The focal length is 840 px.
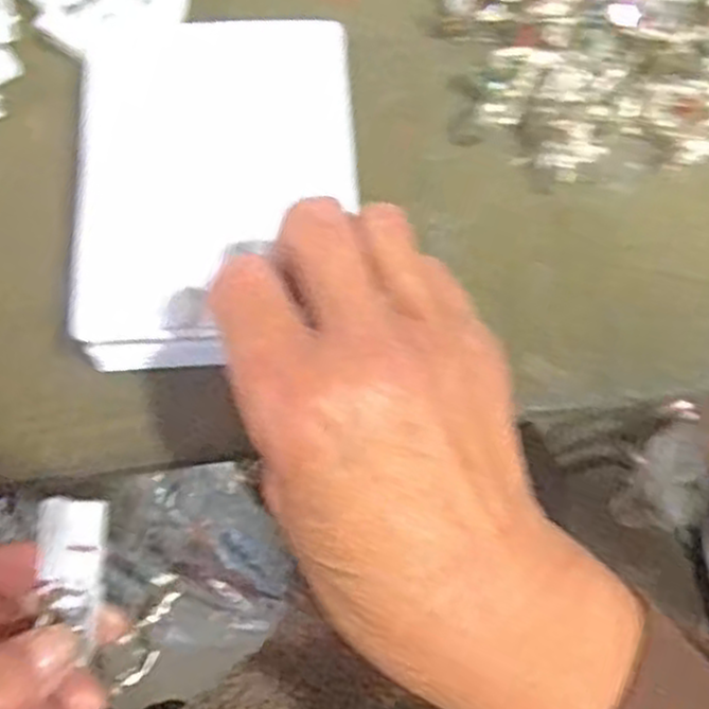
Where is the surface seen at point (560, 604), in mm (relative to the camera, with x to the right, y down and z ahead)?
(52, 64, 225)

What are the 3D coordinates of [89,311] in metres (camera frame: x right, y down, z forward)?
(-0.085, -0.014, 0.263)

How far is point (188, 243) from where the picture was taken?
0.920 ft

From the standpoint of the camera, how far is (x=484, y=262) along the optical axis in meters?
0.322

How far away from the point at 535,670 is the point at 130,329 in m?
0.155

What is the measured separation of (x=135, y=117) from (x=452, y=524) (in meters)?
0.181

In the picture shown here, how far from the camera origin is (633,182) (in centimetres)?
33.5

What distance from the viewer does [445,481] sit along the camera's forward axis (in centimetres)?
21.8

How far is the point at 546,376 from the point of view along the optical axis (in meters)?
0.313

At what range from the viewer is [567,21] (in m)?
0.331

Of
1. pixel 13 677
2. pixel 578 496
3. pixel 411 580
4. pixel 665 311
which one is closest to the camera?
pixel 411 580

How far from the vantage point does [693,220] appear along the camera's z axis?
1.098 ft

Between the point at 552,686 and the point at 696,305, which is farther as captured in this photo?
the point at 696,305

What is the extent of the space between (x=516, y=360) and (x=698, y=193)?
4.06 inches

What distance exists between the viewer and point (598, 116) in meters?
0.326

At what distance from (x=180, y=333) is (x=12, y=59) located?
0.481 feet

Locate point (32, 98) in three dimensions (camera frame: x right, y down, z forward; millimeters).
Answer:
(-128, -102, 319)

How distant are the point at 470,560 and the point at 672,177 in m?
0.195

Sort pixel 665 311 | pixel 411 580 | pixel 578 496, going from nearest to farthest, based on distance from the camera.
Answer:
pixel 411 580, pixel 665 311, pixel 578 496

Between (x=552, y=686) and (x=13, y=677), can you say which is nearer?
(x=552, y=686)

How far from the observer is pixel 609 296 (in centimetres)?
32.4

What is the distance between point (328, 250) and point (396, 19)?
17.7 cm

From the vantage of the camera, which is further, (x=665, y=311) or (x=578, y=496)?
(x=578, y=496)
